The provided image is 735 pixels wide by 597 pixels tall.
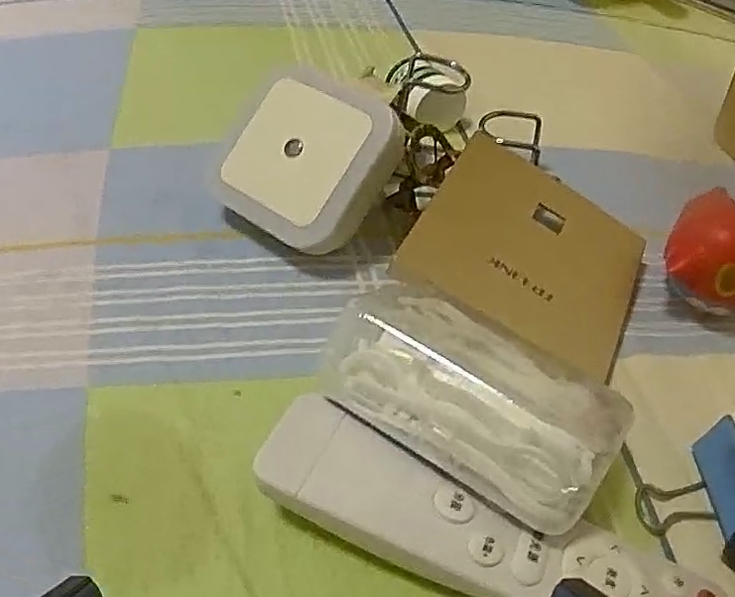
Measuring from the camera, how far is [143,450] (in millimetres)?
212

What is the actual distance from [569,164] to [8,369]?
0.276 m

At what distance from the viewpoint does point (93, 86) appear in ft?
1.221

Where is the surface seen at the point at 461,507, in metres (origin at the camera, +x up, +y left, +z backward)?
(-0.055, -0.026, -0.192)

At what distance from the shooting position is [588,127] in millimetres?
397

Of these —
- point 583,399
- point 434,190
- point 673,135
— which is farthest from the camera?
point 673,135

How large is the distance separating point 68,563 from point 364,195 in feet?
0.536

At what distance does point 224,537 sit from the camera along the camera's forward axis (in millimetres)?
195

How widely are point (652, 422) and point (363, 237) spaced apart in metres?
0.133

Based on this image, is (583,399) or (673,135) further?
(673,135)

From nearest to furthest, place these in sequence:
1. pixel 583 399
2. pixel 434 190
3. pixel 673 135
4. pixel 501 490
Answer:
pixel 501 490, pixel 583 399, pixel 434 190, pixel 673 135

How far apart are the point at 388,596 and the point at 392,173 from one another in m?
0.159

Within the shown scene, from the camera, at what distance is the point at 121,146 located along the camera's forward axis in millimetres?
331

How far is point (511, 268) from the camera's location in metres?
0.263

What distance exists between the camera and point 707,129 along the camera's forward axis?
0.424 m

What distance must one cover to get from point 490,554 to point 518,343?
0.071 m

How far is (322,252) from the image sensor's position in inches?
10.76

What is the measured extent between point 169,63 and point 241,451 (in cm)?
26.7

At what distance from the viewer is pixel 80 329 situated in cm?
24.5

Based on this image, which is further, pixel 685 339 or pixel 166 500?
pixel 685 339

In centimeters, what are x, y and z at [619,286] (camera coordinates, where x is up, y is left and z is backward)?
(0.7, -9.9, -28.0)

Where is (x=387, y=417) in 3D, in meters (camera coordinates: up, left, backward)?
(-0.032, -0.005, -0.202)

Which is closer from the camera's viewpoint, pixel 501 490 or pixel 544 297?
pixel 501 490
